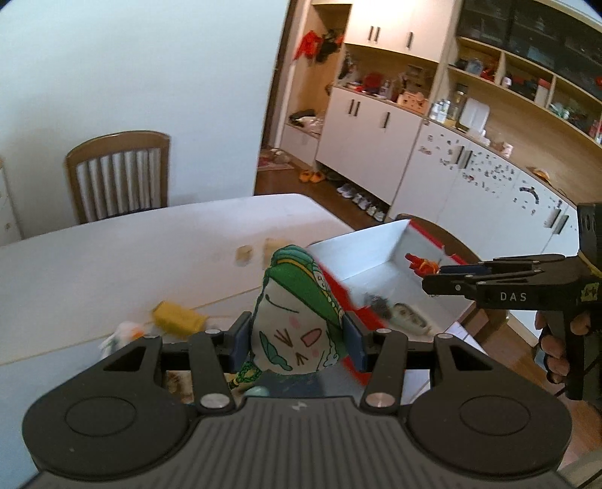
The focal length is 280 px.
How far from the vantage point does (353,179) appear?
2504 millimetres

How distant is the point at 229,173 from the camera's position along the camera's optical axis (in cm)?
141.9

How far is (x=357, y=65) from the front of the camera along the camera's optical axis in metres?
2.302

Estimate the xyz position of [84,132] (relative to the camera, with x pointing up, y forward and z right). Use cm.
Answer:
(47.9, 81.5, -86.7)

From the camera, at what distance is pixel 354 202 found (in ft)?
8.526

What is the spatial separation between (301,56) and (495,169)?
7.597 feet

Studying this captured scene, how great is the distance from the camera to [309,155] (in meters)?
2.892

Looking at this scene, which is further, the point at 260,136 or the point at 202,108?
the point at 260,136

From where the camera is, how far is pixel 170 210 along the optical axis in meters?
0.591

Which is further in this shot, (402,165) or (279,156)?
(279,156)

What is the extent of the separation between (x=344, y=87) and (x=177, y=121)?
73.72 inches

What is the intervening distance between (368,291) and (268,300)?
41.2cm

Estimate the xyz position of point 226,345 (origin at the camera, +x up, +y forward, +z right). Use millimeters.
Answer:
(-36, 102, -28)

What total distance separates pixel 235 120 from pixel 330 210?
1.351 m

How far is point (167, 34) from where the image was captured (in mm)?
782

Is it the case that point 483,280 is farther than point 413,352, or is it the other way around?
point 483,280

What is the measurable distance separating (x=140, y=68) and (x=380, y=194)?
2.022m

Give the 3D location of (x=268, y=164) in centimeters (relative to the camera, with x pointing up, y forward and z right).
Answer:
(92.3, 289.5, -32.4)

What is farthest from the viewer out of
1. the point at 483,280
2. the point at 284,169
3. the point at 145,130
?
the point at 284,169

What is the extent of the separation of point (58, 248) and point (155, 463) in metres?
0.594

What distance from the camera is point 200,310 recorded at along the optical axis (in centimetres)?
40.8

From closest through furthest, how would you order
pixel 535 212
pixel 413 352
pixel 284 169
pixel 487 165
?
pixel 413 352
pixel 535 212
pixel 487 165
pixel 284 169

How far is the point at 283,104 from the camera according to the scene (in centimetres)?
288.2
